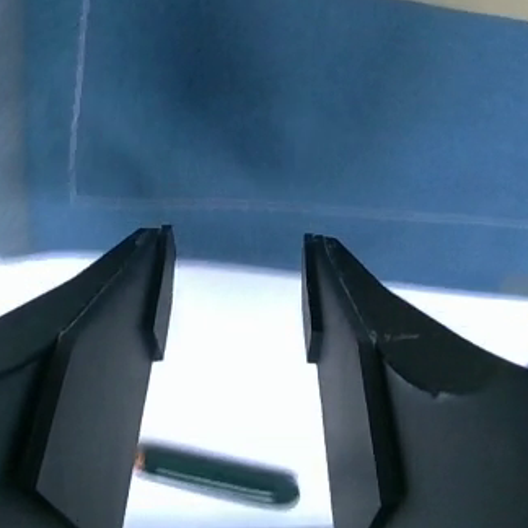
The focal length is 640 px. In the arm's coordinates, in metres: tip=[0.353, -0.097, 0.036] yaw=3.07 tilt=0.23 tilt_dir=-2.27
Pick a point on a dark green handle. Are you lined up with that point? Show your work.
Dark green handle: pixel (211, 475)
Where the gripper would land: (227, 208)
Offset right in the image ≈ -0.010 m
Offset up in the image ≈ -0.157 m
Image right, in the arm's axes = (cos(yaw), sin(yaw)) = (cos(3.07), sin(3.07)) = (-0.997, 0.072)
Image up, in the arm's axes = (-sin(yaw), cos(yaw)) = (-0.072, -0.997)
Move = offset right × image right + offset up × image up = -0.010 × (-0.997, 0.072) + (-0.157) × (-0.072, -0.997) = (0.021, 0.156) m
New position = tip + move = (0.353, -0.097) + (0.021, 0.156) = (0.374, 0.059) m
Length of the move = √(0.021² + 0.156²) = 0.157 m
Lined up (within 0.02 m)? 0.157 ≥ 0.02, so no
